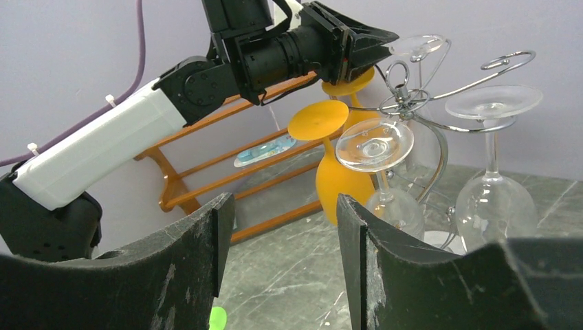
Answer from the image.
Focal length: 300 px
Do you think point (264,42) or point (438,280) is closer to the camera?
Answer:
Point (438,280).
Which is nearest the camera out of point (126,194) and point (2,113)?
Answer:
Point (2,113).
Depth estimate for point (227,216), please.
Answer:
135mm.
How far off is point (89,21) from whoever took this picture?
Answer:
649mm.
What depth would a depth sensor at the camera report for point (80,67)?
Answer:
646mm.
